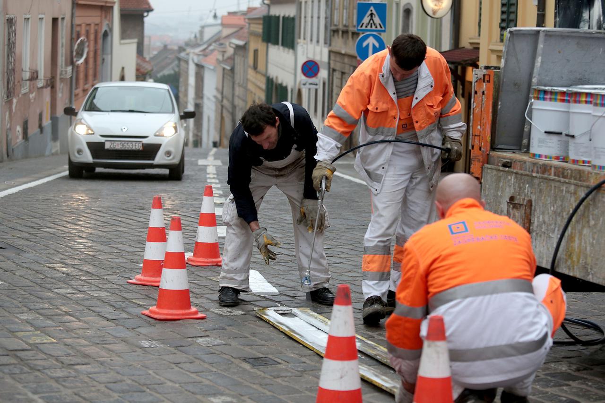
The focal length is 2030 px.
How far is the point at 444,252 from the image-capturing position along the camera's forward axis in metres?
7.66

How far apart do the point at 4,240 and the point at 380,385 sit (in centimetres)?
927

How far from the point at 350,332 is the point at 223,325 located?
3702 millimetres

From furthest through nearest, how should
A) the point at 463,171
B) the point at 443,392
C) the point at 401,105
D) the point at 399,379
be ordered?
1. the point at 463,171
2. the point at 401,105
3. the point at 399,379
4. the point at 443,392

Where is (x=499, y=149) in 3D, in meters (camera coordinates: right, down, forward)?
(1.16, -0.31, 11.93)

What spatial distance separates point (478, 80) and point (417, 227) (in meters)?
1.46

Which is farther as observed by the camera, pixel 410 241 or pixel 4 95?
pixel 4 95

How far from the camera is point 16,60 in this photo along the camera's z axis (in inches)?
1989

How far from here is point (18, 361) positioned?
10305mm

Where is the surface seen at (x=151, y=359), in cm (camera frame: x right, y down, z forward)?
(-79, 83, 1066)

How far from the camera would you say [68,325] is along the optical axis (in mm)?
11992

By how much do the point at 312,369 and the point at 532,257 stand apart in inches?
108

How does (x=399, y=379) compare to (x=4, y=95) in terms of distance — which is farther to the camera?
(x=4, y=95)

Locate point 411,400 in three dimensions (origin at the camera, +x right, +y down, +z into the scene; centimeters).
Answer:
(46, 84, 859)

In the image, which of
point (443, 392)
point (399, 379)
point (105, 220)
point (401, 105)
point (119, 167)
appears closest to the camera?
point (443, 392)

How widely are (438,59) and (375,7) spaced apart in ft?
84.9

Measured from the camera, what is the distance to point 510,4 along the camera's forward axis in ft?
128

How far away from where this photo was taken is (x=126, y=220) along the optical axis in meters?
22.0

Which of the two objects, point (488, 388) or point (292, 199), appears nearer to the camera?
point (488, 388)

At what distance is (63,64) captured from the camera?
222 feet

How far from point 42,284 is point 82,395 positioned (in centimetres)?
525

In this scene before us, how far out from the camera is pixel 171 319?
1257cm

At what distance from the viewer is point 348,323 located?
8.72 m
